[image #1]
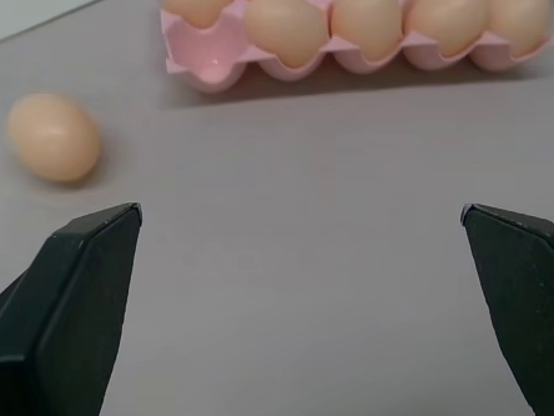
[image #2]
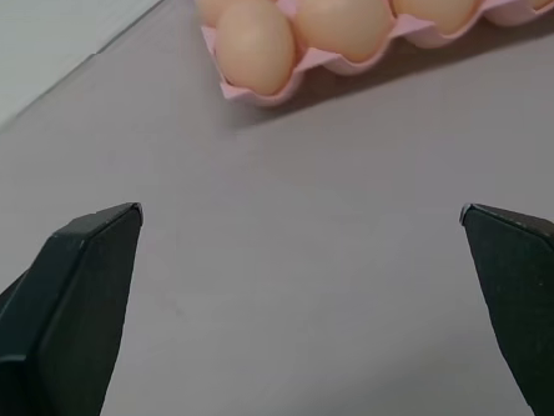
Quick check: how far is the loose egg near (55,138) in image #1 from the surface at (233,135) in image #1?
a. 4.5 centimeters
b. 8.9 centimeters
b
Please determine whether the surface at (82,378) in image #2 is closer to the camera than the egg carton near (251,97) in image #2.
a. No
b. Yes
b
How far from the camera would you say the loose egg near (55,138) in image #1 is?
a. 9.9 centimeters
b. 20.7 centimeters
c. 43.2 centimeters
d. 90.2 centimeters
b
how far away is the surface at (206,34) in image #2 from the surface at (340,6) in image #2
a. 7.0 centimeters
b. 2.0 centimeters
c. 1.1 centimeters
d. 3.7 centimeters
a
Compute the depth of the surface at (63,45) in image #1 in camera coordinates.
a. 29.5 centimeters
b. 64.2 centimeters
a
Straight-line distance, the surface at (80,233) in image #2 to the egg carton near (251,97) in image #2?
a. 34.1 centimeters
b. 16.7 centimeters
b
